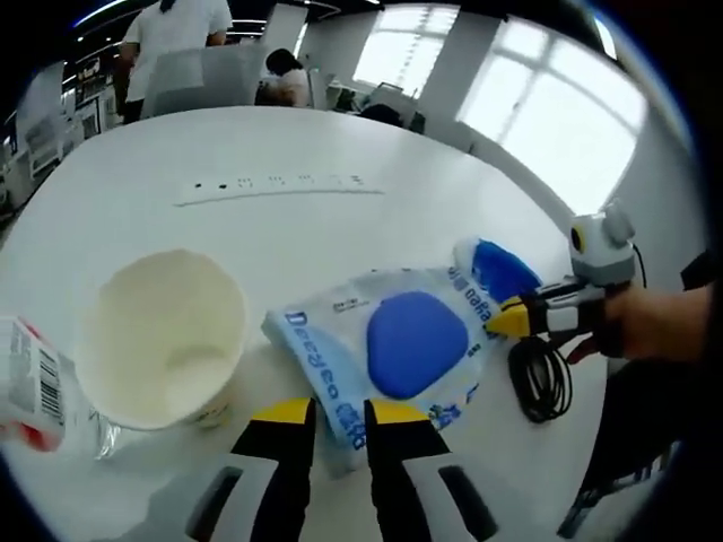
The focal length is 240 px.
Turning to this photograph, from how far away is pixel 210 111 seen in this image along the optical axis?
1.518 ft

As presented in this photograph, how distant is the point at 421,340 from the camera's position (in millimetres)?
178

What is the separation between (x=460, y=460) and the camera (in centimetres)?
5.5

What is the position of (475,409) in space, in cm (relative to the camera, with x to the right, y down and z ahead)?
(10.3, 10.6, 16.4)

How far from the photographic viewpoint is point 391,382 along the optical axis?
15.1 cm

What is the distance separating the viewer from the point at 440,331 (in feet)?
0.621

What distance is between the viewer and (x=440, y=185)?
16.97 inches

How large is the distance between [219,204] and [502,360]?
0.349 metres

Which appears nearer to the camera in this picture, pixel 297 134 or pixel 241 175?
pixel 241 175

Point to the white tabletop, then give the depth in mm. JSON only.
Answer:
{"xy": [282, 147], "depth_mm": 360}

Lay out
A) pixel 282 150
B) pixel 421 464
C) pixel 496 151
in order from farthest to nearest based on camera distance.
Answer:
1. pixel 496 151
2. pixel 282 150
3. pixel 421 464

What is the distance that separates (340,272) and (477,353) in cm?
14.6

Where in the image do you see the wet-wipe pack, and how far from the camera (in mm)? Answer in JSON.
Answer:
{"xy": [390, 356], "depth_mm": 161}

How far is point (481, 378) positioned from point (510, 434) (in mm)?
66

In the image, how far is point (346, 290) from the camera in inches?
7.15

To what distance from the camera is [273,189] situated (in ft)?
0.889

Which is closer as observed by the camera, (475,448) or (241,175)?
(475,448)

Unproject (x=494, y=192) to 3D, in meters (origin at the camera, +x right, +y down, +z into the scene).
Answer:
(0.405, -0.264, 0.568)

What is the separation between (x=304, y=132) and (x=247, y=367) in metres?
0.481

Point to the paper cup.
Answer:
(158, 339)
